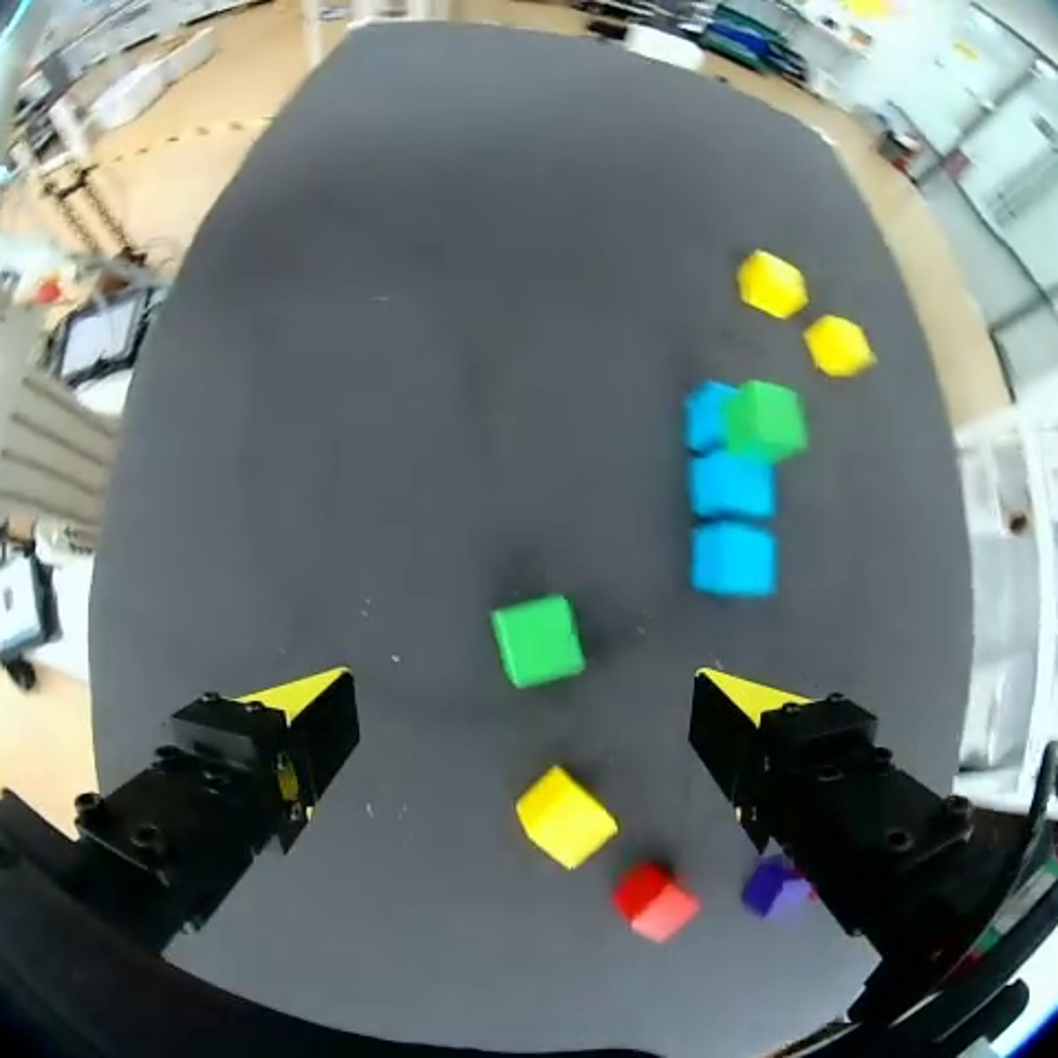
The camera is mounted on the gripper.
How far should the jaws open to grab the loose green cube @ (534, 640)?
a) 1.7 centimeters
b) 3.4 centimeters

b

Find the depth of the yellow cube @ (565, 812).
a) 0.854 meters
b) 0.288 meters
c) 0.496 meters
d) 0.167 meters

d

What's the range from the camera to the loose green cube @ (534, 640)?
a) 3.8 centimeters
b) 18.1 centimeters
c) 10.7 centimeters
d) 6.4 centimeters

b

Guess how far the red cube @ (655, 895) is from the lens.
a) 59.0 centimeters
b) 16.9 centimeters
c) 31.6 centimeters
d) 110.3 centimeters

b

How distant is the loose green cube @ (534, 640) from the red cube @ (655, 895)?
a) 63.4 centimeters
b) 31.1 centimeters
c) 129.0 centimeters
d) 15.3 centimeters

d

